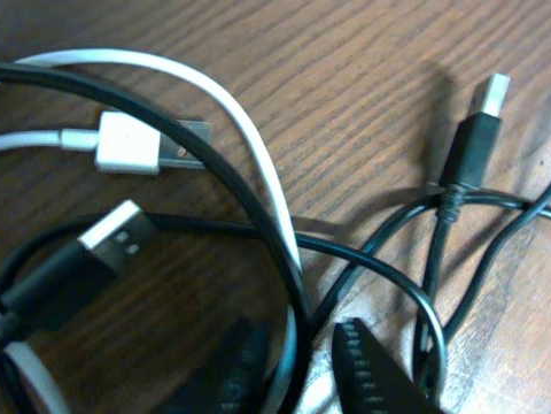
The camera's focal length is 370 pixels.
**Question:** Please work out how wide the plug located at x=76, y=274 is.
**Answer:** 0.5 inches.

